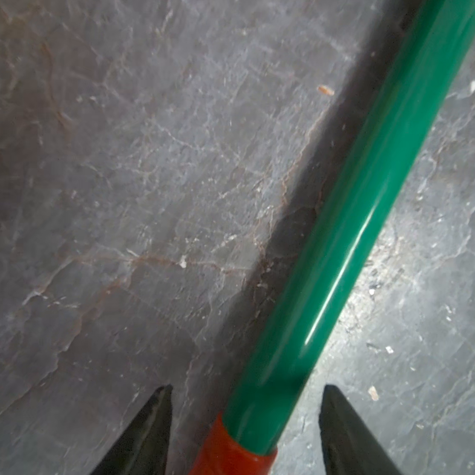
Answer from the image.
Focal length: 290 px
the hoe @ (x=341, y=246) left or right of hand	right
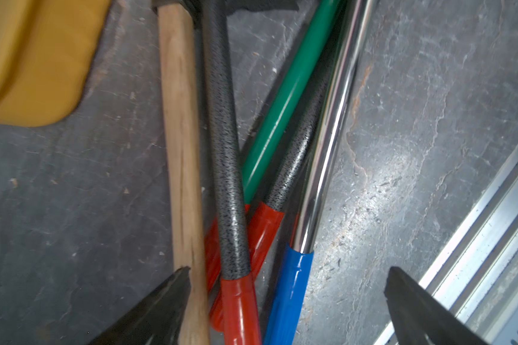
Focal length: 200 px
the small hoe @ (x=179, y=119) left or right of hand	left
